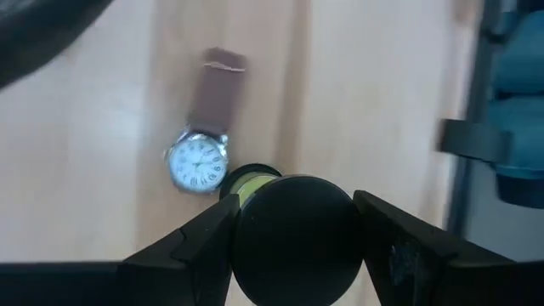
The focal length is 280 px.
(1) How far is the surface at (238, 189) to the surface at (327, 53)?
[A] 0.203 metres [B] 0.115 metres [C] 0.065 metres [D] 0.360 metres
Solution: B
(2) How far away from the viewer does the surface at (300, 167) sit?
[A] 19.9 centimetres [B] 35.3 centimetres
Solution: A
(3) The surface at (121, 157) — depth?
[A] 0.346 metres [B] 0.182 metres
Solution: B
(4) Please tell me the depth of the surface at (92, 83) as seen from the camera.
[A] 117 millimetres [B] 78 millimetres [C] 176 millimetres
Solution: C
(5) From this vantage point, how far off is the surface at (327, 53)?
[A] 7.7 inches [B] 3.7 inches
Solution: A
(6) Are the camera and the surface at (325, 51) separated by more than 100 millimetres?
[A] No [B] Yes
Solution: B
